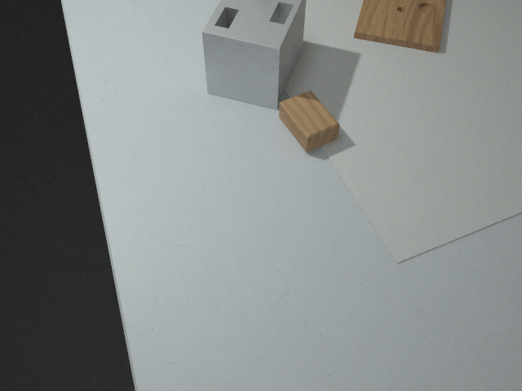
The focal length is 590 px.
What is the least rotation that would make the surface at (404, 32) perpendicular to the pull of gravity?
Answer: around 0°
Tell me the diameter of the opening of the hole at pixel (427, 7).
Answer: around 2 cm
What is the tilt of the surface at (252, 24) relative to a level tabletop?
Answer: around 0°
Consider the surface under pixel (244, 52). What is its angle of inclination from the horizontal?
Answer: around 90°
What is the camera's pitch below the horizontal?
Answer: around 54°
